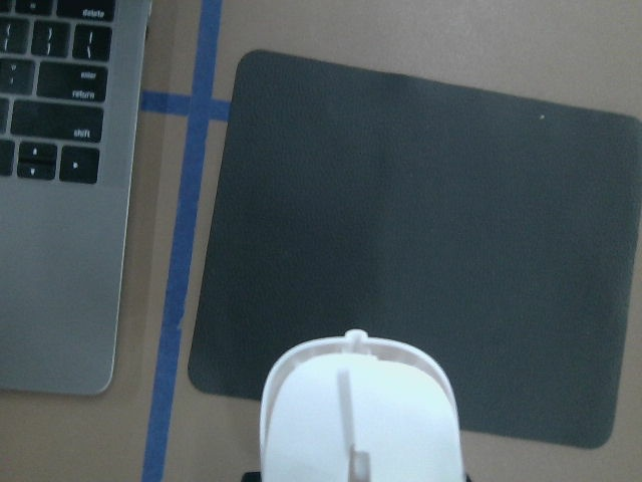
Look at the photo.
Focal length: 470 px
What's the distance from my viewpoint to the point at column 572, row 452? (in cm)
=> I'd say 22.5 cm.
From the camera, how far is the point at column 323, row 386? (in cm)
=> Roughly 15.1 cm from the viewpoint.
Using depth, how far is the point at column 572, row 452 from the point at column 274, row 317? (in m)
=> Close to 0.159 m.
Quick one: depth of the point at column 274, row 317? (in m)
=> Somewhere near 0.222 m.
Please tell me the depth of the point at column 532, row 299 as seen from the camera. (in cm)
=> It's about 22.6 cm away.
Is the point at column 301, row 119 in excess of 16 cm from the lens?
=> Yes.
